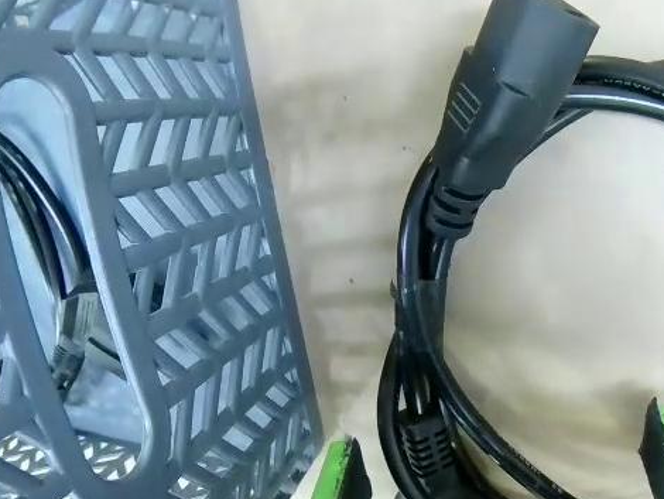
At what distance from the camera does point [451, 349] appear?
Looks like 0.149 m.
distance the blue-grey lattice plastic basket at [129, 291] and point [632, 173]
roughly 0.125 m
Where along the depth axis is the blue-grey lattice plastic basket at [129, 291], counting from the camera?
It's about 0.104 m away.
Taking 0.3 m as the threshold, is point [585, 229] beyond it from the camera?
Nope
